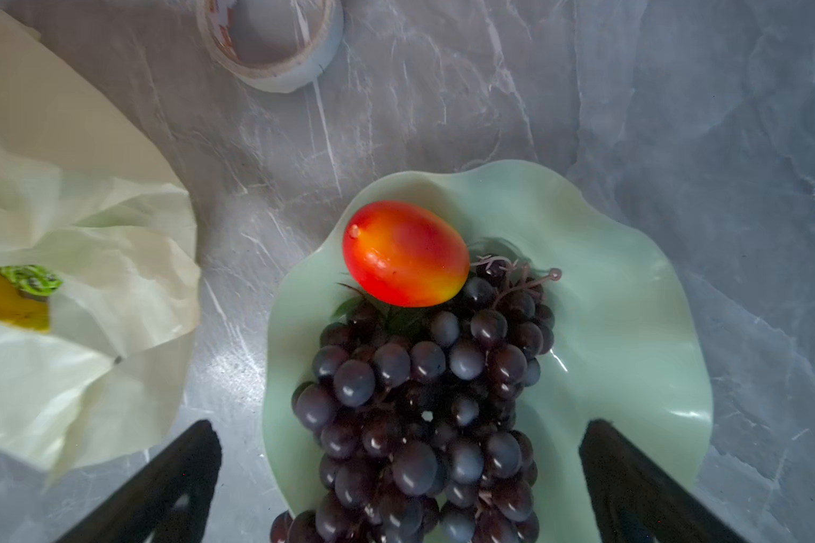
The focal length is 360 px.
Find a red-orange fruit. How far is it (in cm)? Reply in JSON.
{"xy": [406, 255], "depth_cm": 15.9}
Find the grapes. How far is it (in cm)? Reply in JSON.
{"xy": [404, 423], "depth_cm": 18.0}
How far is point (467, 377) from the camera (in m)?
0.18
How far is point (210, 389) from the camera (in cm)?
26.1
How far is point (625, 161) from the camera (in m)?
0.24
